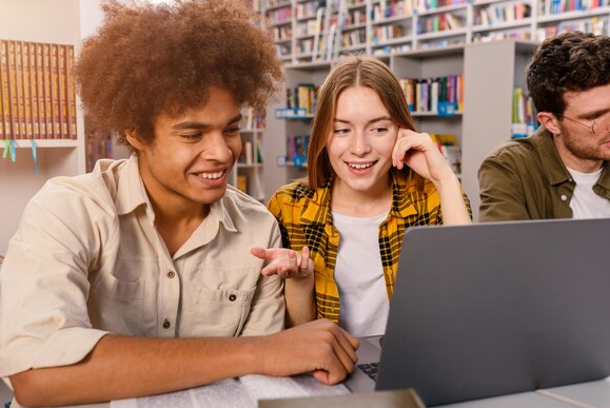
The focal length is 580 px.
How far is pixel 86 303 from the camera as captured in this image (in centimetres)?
104

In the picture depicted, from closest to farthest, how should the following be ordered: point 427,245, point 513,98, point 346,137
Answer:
point 427,245 < point 346,137 < point 513,98

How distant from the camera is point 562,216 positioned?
1.83 m

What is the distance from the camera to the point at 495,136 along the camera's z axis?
3.45 meters

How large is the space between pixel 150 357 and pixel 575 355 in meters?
0.62

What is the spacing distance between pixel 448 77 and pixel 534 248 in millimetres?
3407

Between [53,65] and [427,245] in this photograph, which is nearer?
[427,245]

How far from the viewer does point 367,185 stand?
1.56 meters

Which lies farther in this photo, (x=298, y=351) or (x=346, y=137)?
(x=346, y=137)

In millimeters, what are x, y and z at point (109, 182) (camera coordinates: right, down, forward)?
(-395, -42, 1180)

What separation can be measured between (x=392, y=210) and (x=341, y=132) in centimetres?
26

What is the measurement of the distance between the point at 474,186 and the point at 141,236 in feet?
8.94

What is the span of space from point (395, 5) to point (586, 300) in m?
8.77

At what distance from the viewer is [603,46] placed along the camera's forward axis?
1.73 metres

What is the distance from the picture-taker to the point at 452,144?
155 inches

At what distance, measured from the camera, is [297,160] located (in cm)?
466

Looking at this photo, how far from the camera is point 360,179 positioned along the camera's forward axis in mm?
1557

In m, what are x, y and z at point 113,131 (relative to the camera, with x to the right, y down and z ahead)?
(-0.41, -0.15, 1.24)

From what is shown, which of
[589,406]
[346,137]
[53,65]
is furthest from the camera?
[53,65]

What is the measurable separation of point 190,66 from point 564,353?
0.82 meters

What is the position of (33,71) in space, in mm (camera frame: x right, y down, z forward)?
(-959, -469, 2070)

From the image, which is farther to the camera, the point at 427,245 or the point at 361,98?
the point at 361,98

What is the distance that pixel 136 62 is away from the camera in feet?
3.79
